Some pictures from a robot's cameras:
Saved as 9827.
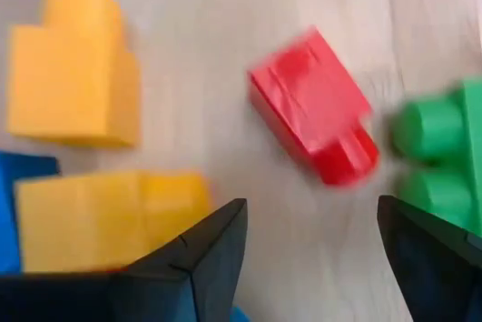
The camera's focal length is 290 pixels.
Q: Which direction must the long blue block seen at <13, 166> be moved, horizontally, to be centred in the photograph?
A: Right.
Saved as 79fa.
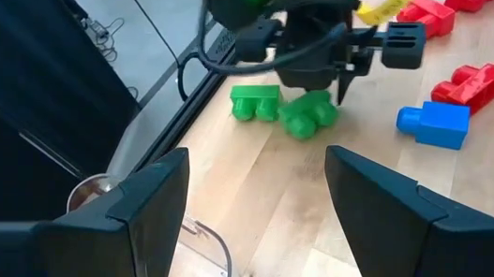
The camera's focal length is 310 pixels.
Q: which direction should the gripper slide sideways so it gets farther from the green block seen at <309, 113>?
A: Left.
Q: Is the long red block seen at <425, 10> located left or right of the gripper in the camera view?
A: Right.
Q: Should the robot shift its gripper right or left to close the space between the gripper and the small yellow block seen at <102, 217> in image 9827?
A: Left.
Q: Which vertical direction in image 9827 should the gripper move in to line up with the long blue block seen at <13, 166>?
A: Up.
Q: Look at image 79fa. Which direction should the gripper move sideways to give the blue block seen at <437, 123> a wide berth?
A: Left.
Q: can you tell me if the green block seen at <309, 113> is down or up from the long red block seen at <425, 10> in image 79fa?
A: Down.
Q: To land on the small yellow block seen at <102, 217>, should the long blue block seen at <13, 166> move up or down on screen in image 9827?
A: Down.
